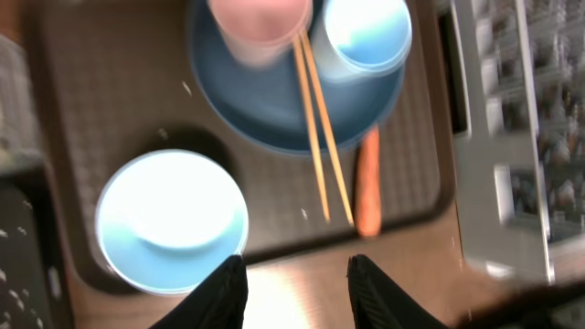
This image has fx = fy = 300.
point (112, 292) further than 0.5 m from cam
No.
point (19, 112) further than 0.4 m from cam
No.
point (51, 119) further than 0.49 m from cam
No.
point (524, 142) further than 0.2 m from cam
Yes.
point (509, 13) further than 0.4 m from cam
No.
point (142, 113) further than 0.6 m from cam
No.
